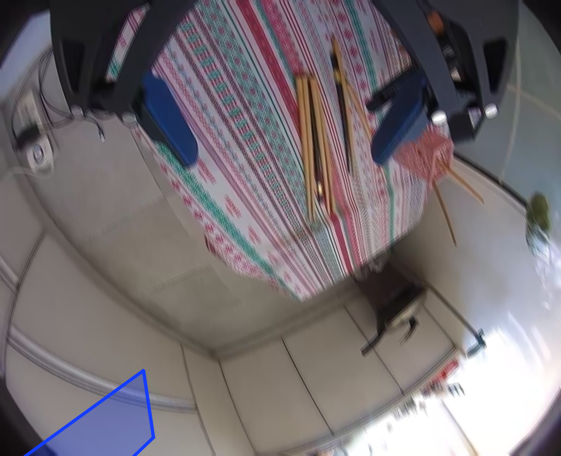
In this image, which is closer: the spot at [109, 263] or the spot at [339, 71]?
The spot at [339, 71].

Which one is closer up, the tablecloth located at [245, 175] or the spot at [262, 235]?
The tablecloth located at [245, 175].

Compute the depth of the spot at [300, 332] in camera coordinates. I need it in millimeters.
1114 mm.

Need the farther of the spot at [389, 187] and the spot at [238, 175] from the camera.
The spot at [389, 187].

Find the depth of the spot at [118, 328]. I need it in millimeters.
456 mm.

